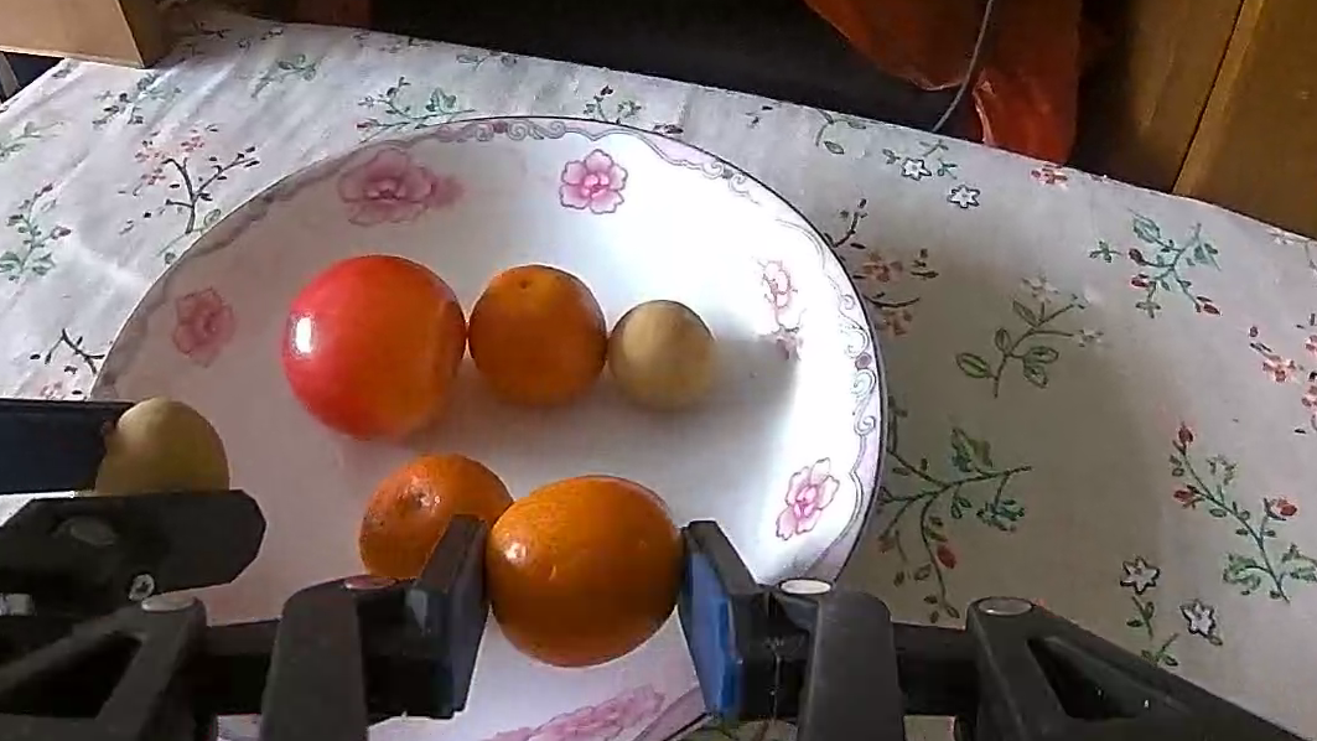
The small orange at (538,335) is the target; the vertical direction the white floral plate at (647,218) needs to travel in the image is down.
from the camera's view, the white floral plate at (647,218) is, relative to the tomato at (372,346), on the right.
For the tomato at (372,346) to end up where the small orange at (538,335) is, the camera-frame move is 1.4 inches right, 0.1 inches up and 0.5 inches forward.
